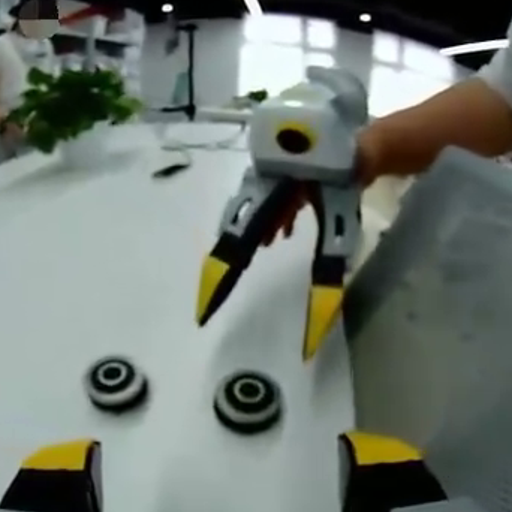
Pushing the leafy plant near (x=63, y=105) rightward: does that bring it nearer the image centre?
Yes
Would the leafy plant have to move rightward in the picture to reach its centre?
Yes
